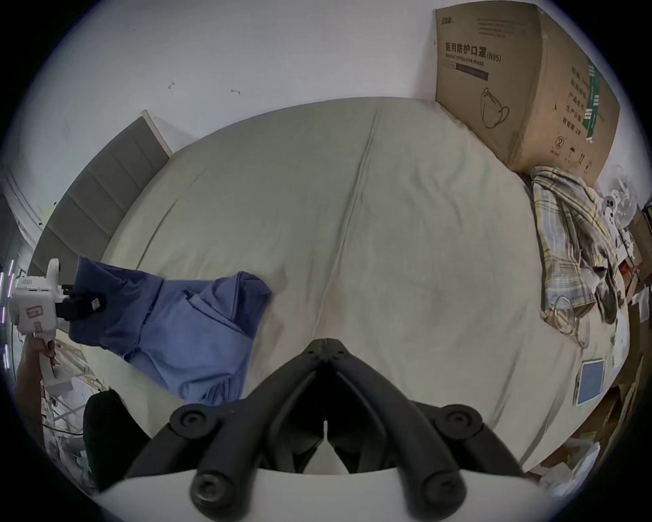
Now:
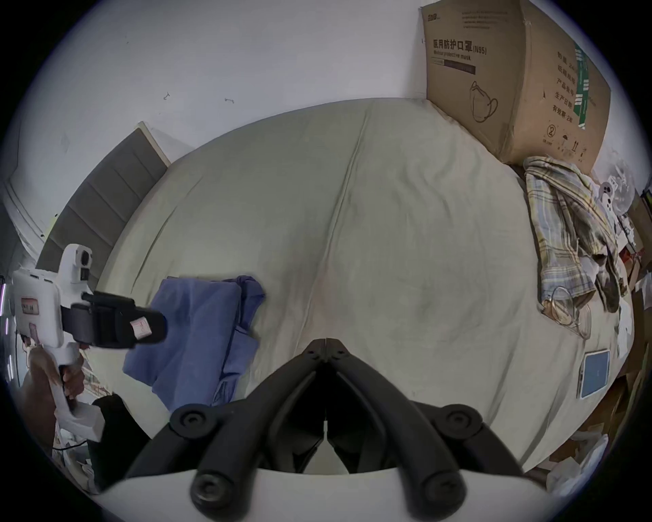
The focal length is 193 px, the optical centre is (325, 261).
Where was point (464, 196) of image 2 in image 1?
[473, 202]
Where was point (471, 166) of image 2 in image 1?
[480, 172]
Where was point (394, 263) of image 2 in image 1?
[407, 266]
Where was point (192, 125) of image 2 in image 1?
[196, 116]
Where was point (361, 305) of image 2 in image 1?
[374, 307]
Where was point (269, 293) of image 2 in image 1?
[275, 293]
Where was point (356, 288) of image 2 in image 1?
[369, 289]
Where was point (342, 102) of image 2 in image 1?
[350, 99]
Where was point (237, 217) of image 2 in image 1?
[243, 211]
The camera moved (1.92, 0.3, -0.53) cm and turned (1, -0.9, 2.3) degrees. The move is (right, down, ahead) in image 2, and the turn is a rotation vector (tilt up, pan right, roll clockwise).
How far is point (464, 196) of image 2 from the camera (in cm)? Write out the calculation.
Same point in image 1: (473, 202)
Lens distortion: too large to triangulate
Depth by eye ≈ 26.3 cm
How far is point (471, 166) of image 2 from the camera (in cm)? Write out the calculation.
Same point in image 1: (480, 172)
Lens distortion: too large to triangulate
Depth by eye ≈ 30.0 cm
